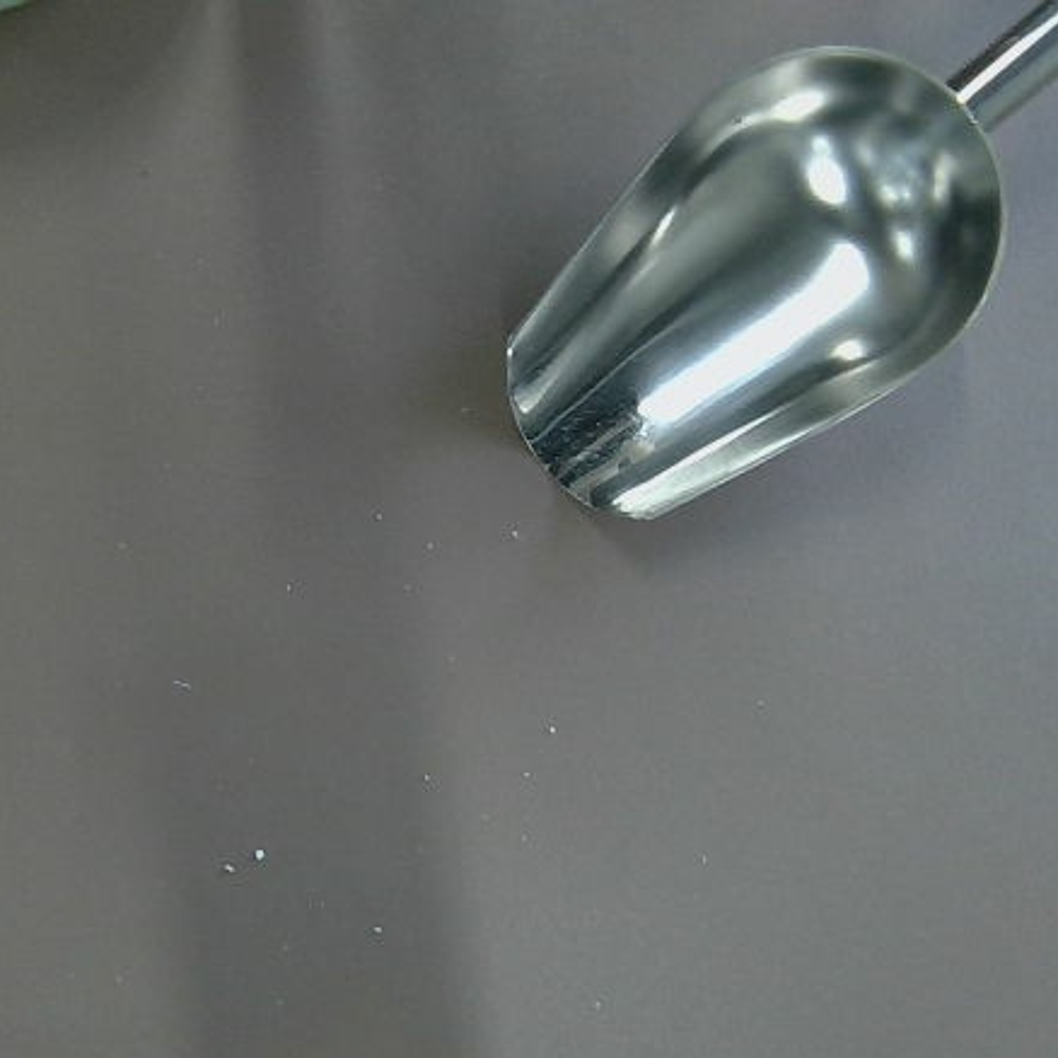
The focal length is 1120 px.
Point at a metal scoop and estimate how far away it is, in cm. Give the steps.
Location: (757, 278)
Edges: (711, 101), (950, 340)
Span in the image = √((950 - 711)² + (340 - 101)²) = 338 px
Real span ≈ 9.5 cm
Depth = focal length × real span / span in the image = 1120 × 9.5 / 338 = 31.5 cm
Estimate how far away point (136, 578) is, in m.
0.365
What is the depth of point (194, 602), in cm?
36.3
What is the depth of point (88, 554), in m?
0.366
